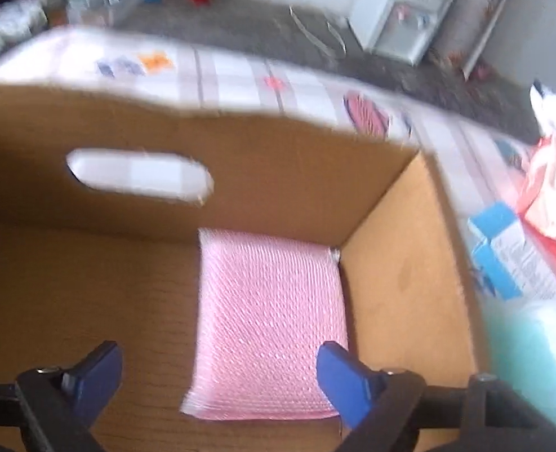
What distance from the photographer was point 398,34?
1.51 metres

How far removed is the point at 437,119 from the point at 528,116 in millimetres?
1709

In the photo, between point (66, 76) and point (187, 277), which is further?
point (66, 76)

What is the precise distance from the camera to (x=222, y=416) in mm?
199

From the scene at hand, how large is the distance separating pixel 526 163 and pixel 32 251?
557 millimetres

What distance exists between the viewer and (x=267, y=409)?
0.20 m

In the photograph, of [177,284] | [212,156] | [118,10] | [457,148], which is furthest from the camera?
[118,10]

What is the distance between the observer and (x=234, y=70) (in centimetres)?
42.0

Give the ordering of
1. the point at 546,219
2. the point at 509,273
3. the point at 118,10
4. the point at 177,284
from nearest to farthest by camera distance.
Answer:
the point at 177,284 < the point at 509,273 < the point at 546,219 < the point at 118,10

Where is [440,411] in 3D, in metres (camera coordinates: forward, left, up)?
(0.089, -0.040, -0.043)

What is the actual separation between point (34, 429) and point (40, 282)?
19.0cm

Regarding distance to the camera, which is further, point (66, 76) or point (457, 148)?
point (457, 148)

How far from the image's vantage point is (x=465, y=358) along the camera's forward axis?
0.16 meters

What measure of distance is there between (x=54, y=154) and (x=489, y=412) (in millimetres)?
226

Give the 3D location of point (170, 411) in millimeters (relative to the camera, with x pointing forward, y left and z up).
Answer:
(209, 56, -101)

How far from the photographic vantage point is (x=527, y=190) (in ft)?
1.32

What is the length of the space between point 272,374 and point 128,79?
1.013 feet

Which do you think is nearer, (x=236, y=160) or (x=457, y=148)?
(x=236, y=160)

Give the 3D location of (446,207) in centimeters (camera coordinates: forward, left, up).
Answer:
(19.9, -8.5, 1.0)

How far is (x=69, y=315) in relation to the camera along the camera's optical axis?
222 mm

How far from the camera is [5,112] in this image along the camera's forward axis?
181mm

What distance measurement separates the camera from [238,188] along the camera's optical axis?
23.4cm

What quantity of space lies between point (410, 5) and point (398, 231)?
1.52m
